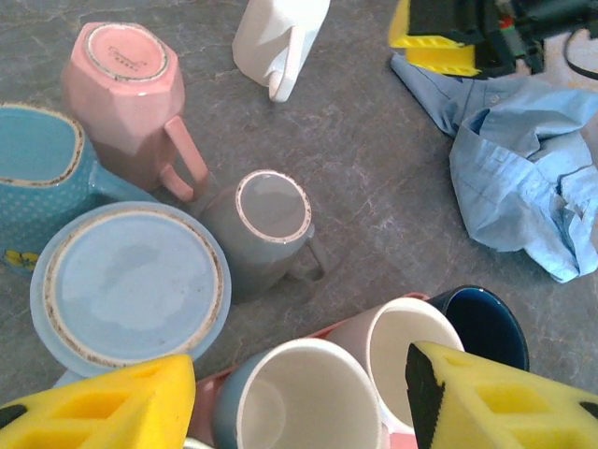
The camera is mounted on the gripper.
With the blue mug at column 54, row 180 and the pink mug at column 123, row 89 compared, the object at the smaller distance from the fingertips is the blue mug.
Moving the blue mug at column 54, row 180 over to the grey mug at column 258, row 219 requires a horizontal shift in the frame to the right.
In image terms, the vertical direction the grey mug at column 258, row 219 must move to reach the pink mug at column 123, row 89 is up.
